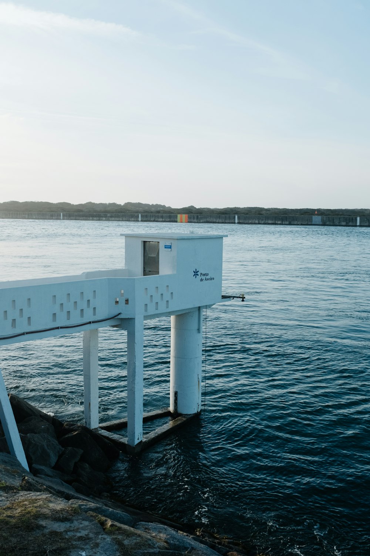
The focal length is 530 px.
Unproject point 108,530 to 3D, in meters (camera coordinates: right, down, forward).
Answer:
(-1.74, 5.73, 11.96)

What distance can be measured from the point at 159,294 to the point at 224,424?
853cm

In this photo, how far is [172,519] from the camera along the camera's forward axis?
18531 mm

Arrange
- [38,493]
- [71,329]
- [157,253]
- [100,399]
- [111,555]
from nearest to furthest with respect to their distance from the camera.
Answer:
1. [111,555]
2. [38,493]
3. [71,329]
4. [157,253]
5. [100,399]

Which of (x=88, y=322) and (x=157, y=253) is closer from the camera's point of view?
(x=88, y=322)

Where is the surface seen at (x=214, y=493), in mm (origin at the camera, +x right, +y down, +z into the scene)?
(1162, 8395, 20562)

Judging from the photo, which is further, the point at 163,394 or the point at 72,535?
the point at 163,394

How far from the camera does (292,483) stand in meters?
21.3

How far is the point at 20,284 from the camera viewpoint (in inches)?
783

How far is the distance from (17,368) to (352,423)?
76.3ft

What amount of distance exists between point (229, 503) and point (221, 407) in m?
9.62

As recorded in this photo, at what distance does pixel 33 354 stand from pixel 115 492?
77.5ft

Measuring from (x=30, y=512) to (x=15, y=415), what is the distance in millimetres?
10713

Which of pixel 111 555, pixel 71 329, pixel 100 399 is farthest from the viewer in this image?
pixel 100 399

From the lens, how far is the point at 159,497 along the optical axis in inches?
791

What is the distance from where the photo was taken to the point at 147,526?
14.0 m

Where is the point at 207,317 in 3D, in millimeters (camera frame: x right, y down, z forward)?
(2408, 4210, 55781)

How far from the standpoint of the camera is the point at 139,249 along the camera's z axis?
25.2 meters

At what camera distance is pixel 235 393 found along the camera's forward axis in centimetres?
3172

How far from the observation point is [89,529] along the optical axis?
11.9m

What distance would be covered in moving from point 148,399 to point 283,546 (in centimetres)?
1445

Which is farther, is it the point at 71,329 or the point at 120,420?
the point at 120,420

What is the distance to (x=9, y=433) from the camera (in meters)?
17.6
